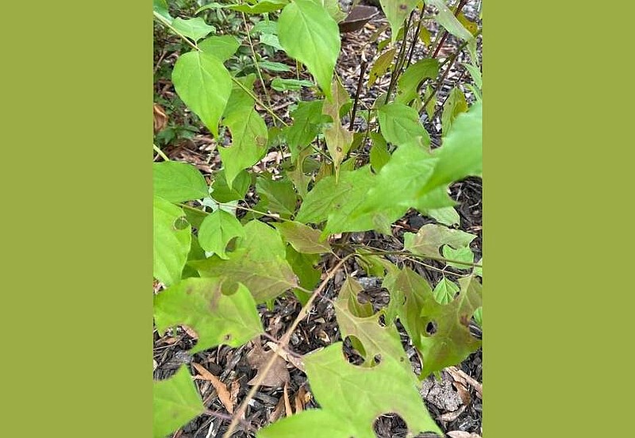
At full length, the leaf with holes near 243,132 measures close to 8.9 cm.
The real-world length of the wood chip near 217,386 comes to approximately 6.6 cm.
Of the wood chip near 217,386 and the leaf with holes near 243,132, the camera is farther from the wood chip.
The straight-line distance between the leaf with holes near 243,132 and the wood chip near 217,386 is 32.3 cm.
